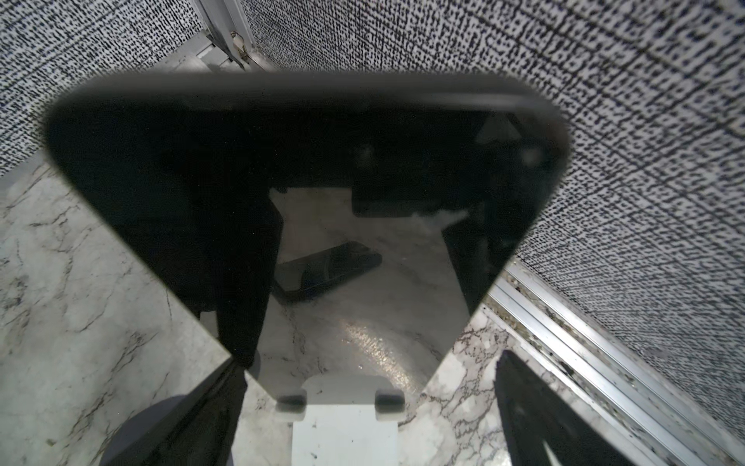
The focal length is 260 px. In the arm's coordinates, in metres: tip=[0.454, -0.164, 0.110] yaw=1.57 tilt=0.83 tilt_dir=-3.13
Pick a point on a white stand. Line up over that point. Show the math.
White stand: at (342, 428)
Where the gripper would land: (360, 350)
Gap right in the picture ≈ -0.011 m
Gap up in the picture ≈ -0.041 m
Picture right, in the arm's axes = (cos(yaw), sin(yaw)) = (cos(1.57), sin(1.57)) = (0.001, 1.000)
Picture up, in the arm's axes = (-sin(yaw), cos(yaw)) = (-1.000, 0.001)
Move = gap right × picture right + gap up × picture up = -0.011 × (0.001, 1.000) + (-0.041) × (-1.000, 0.001) = (0.041, -0.011) m
New position = tip + move = (0.454, -0.164) + (0.041, -0.011) = (0.495, -0.175) m
Distance to move = √(0.041² + (-0.011)²) = 0.042 m
Lined up before moving (within 0.02 m)? 0.042 ≥ 0.02, so no
